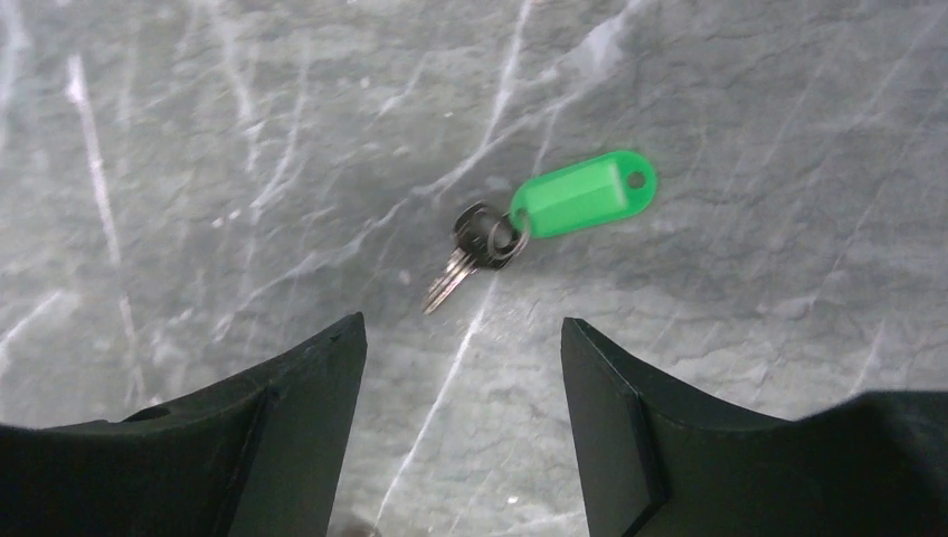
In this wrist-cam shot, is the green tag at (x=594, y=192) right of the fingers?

Yep.

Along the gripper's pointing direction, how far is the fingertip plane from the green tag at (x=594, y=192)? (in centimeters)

Approx. 4.2 cm.

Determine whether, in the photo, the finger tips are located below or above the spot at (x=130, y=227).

Below.

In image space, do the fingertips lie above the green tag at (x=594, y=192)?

Nope.

